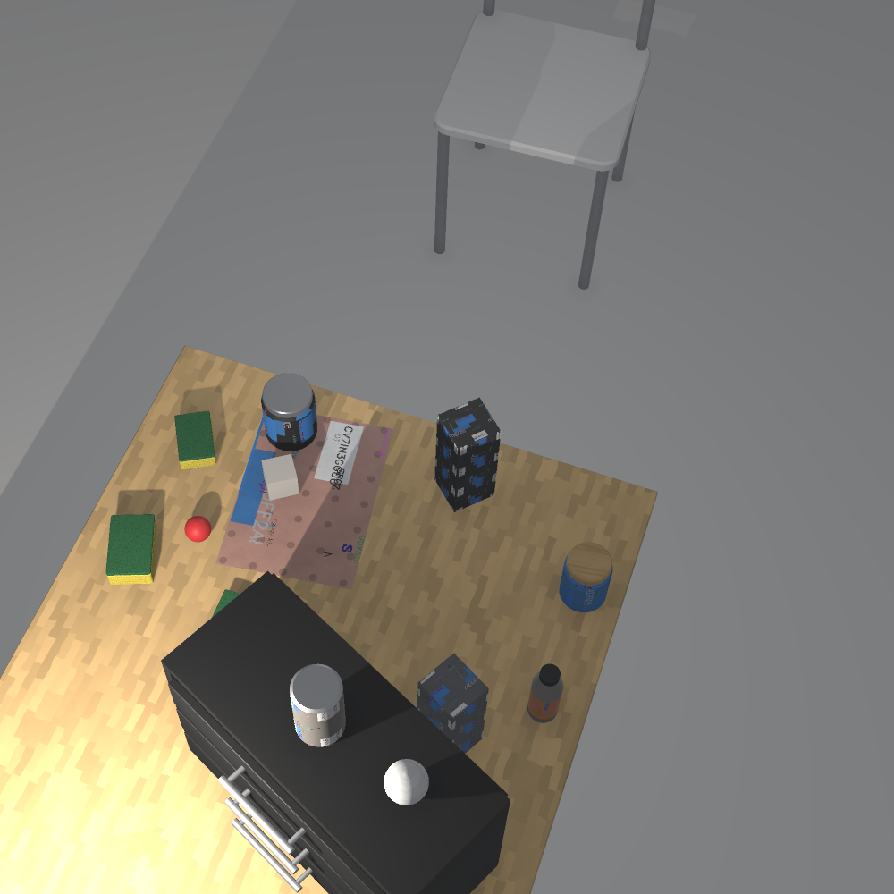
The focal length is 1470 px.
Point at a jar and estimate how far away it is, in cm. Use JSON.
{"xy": [289, 412], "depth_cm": 238.1}
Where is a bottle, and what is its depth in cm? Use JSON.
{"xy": [545, 694], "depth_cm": 214.7}
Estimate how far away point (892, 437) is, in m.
3.504
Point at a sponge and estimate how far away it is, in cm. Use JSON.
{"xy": [195, 440], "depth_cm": 244.7}
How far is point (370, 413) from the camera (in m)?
2.523
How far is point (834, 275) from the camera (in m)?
3.763
